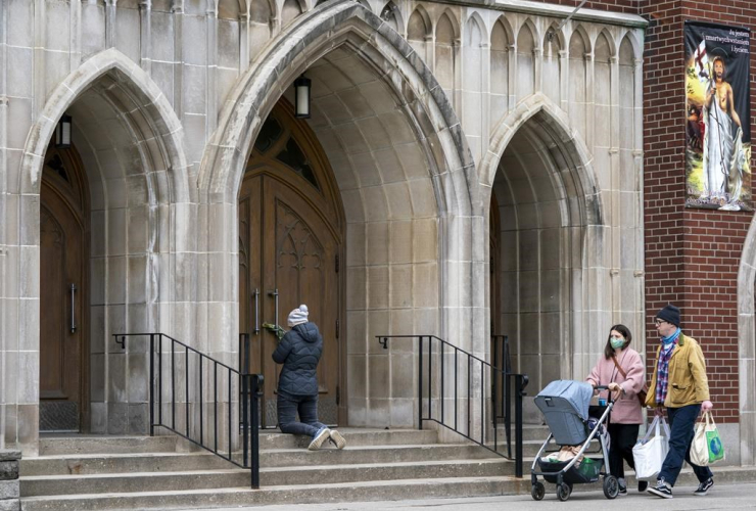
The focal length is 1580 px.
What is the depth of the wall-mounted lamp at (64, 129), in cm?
1358.6
